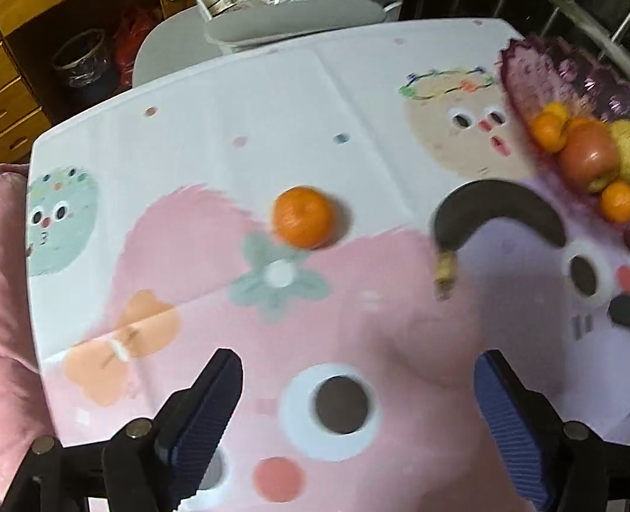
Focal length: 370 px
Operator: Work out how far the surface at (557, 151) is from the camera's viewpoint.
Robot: Roughly 0.273 metres.
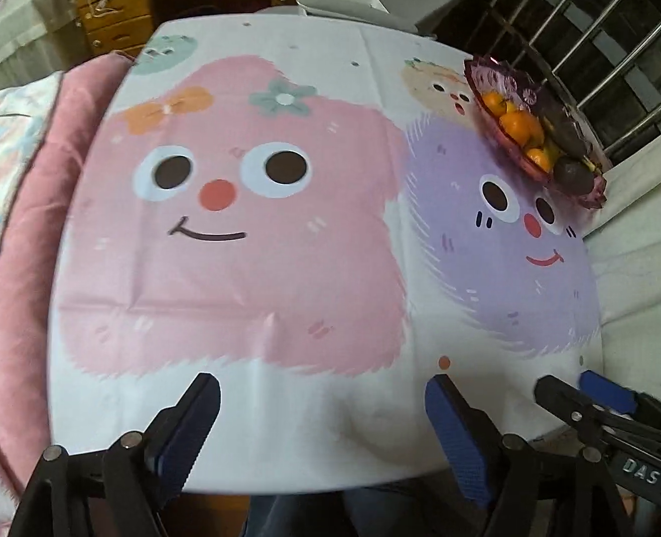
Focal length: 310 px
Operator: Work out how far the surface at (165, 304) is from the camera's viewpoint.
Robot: Roughly 0.222 metres.
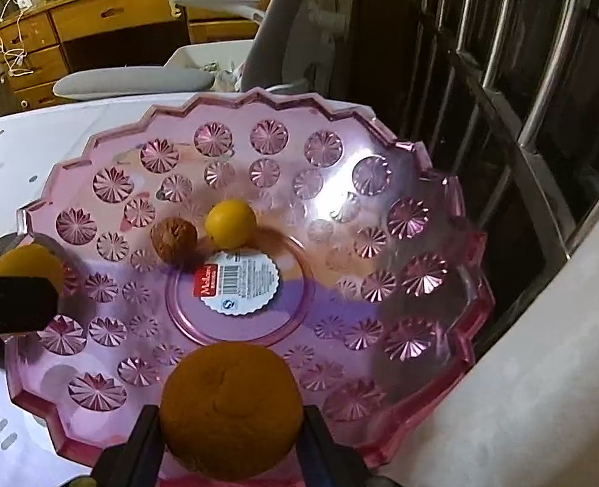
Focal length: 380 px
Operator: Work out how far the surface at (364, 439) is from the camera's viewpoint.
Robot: Roughly 0.124 metres.
